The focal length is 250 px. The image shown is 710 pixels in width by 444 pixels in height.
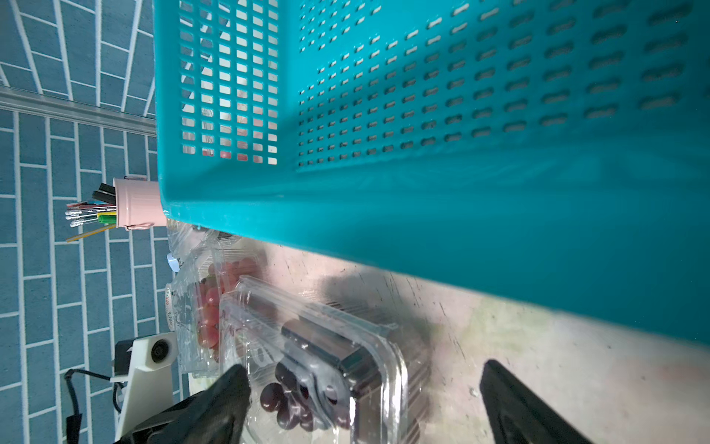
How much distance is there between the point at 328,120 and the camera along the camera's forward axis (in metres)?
0.21

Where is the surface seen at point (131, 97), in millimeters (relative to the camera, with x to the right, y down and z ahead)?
(-508, -275, 561)

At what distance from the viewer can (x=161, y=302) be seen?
25.49 inches

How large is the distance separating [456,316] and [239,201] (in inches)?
5.11

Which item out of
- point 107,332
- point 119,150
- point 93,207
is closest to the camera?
point 93,207

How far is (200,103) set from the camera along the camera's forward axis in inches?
8.37

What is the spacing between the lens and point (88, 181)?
579 mm

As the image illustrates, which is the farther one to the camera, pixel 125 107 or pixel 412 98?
pixel 125 107

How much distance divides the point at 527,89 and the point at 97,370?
34.13 inches

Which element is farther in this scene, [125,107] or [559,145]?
[125,107]

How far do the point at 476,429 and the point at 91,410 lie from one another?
2.637 ft

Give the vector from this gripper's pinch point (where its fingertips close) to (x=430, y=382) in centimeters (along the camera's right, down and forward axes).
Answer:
(4.7, 4.1, 6.5)

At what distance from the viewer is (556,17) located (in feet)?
0.36

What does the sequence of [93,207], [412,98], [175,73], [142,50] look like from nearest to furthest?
[412,98] < [175,73] < [142,50] < [93,207]

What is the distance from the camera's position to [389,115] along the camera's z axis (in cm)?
17.3

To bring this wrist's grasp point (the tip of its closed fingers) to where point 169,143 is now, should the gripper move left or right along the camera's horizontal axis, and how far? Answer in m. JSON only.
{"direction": "left", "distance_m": 0.153}

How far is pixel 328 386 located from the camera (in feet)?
0.42

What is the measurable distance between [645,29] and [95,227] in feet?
2.78

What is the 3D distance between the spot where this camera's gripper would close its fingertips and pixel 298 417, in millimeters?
110

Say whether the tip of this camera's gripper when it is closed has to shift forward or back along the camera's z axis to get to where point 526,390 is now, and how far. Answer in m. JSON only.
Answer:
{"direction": "back", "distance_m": 0.020}

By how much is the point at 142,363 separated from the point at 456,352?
278mm

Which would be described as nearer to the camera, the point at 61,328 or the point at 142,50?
the point at 142,50

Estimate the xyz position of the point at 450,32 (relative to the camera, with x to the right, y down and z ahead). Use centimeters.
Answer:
(5.4, -10.4, 14.3)

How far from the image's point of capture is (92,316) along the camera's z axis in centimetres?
55.9

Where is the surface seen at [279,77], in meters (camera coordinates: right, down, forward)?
(-0.076, -0.138, 0.245)

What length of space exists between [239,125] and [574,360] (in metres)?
0.28

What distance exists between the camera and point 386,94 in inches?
6.85
